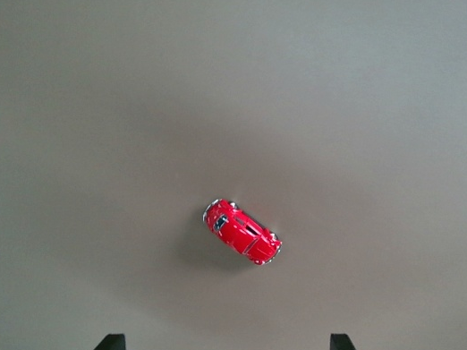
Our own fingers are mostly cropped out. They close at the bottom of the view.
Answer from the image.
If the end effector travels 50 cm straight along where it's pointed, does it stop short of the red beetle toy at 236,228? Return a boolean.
False
